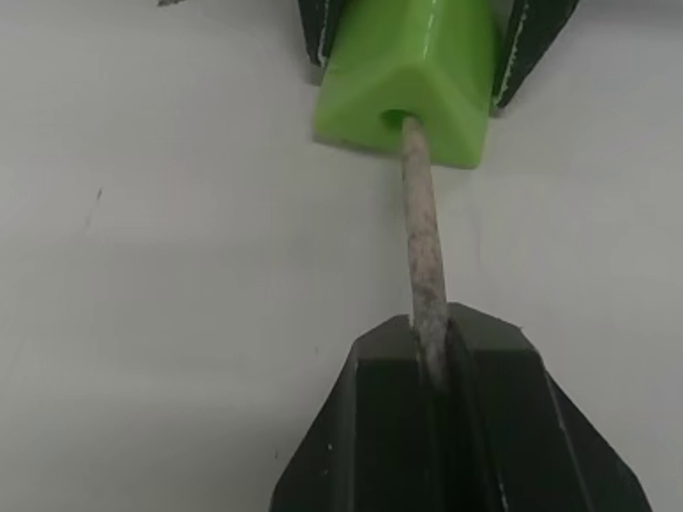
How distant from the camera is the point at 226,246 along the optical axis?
0.122 m

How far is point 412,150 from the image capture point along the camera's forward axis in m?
0.118

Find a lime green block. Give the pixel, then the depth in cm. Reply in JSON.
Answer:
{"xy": [412, 60], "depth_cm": 11.1}

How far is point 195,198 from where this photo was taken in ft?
0.413

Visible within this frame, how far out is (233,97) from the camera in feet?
0.442

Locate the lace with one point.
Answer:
(422, 228)

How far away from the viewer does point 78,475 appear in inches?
4.20

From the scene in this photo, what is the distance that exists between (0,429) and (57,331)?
0.058 feet

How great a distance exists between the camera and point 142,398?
11.1 centimetres

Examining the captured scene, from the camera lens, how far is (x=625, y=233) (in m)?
0.120

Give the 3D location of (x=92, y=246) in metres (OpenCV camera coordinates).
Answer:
(-0.043, -0.002, 0.123)

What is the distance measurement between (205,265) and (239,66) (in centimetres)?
4.3

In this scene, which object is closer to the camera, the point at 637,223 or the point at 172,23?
the point at 637,223

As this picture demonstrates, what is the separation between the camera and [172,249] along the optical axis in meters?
0.122

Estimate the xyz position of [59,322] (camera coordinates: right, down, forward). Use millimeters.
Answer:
(-47, 11, 117)

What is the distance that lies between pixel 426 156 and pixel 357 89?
0.016 m

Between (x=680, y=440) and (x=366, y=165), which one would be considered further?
(x=366, y=165)

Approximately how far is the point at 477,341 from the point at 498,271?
0.041m

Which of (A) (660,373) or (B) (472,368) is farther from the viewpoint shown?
(A) (660,373)
